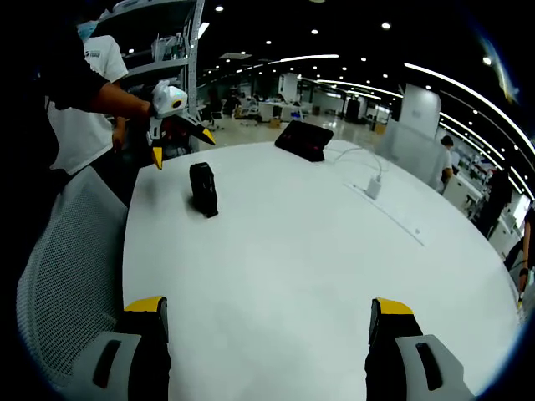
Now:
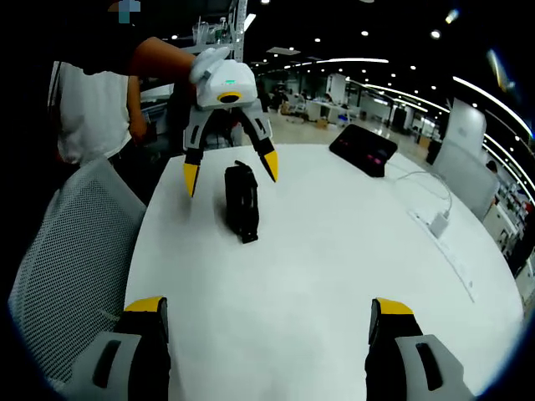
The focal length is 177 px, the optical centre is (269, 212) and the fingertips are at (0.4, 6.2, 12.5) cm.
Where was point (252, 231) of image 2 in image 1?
[214, 209]
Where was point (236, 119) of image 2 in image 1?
[186, 130]
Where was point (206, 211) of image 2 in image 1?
[178, 204]
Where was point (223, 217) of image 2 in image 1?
[191, 203]
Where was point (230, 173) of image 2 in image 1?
[193, 169]
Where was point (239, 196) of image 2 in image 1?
[201, 183]
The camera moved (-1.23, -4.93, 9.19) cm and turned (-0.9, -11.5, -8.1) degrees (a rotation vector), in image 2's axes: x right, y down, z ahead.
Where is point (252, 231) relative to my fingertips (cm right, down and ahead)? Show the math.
Same point in image 1: (214, 209)
Lens distortion: small
Without the rotation = (214, 209) rotated by (0.9, 11.5, 8.1) degrees = (252, 201)
Disparity in y = 201 - 231 = -30 px
Pixels from centre = 201 - 212 = -11 px
Depth = (focal length * move down - pixels from centre * move ahead) / disparity = (177 * (-4.93) - (-11) * 9.19) / (-30) = (-872.61 - (-101.09)) / (-30) = -771.52 / (-30) = 25.7 cm
Right of the camera = (x - centre x) * depth / focal length = (252 - 269) * 25.7 / 177 = -2.5 cm
Down from the camera = (y - centre y) * depth / focal length = (231 - 212) * 25.7 / 177 = 2.8 cm
From the fingertips = (right, down, depth) - fingertips = (-2.5, 2.8, 25.7) - (0.4, 6.2, 12.5) = (-2.9, -3.4, 13.2) cm
Is that point where the fingertips would close? no
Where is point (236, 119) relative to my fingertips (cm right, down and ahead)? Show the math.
Same point in image 1: (186, 130)
Lens distortion: too large to triangulate
Depth ≈ 23.8 cm
Right of the camera ≈ -4.9 cm
Down from the camera ≈ -14.0 cm
From the fingertips = (right, down, depth) - fingertips = (-4.9, -14.0, 23.8) - (0.4, 6.2, 12.5) = (-5.3, -20.2, 11.3) cm
Is that point where the fingertips would close? no
